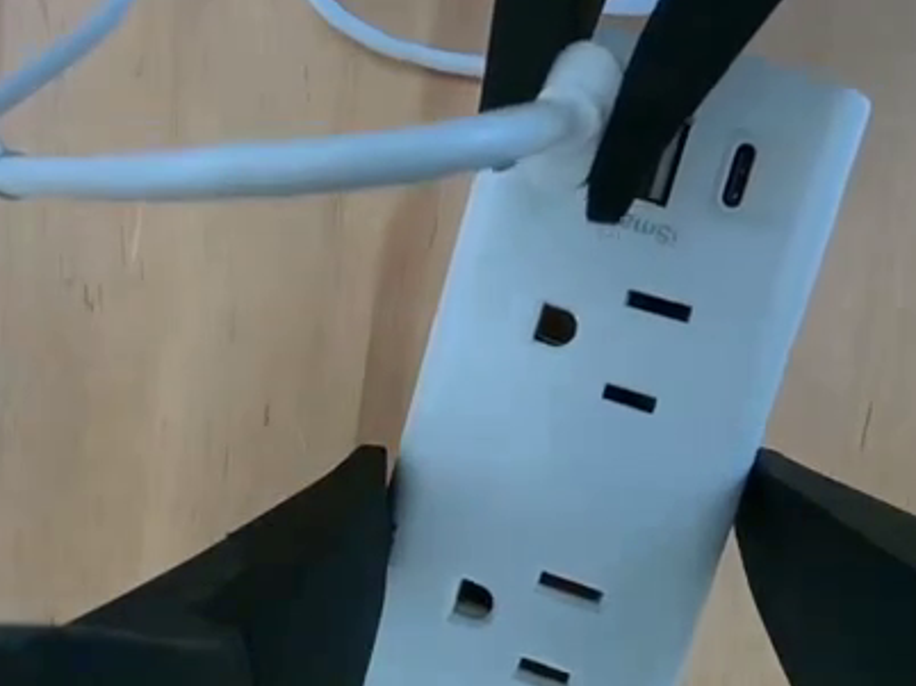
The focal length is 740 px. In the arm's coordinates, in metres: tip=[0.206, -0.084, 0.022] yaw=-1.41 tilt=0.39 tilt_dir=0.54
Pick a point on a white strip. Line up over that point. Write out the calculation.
White strip: pixel (600, 420)
Where the gripper would land: (549, 490)
Error right in the image ≈ 0.008 m
Error up in the image ≈ 0.011 m
Image right, in the arm's axes = (cos(yaw), sin(yaw)) = (cos(-1.41), sin(-1.41)) = (0.160, -0.987)
Image up, in the arm's axes = (-sin(yaw), cos(yaw)) = (0.987, 0.160)
Move = error right · image right + error up · image up = 0.008 · (0.160, -0.987) + 0.011 · (0.987, 0.160) = (0.012, -0.006) m
Goal = tip + move = (0.206, -0.084) + (0.012, -0.006) = (0.218, -0.090) m
Distance to move = √(0.012² + (-0.006)²) = 0.013 m
Lined up already (within 0.02 m)? 0.013 < 0.02, so yes
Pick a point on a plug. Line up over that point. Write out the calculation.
Plug: pixel (586, 83)
Where the gripper would land: (549, 490)
Error right in the image ≈ 0.006 m
Error up in the image ≈ 0.046 m
Image right, in the arm's axes = (cos(yaw), sin(yaw)) = (cos(-1.41), sin(-1.41)) = (0.160, -0.987)
Image up, in the arm's axes = (-sin(yaw), cos(yaw)) = (0.987, 0.160)
Move = error right · image right + error up · image up = 0.006 · (0.160, -0.987) + 0.046 · (0.987, 0.160) = (0.046, 0.001) m
Goal = tip + move = (0.206, -0.084) + (0.046, 0.001) = (0.252, -0.083) m
Distance to move = √(0.046² + 0.001²) = 0.046 m
Lined up already (within 0.02 m)? 0.046 ≥ 0.02, so no
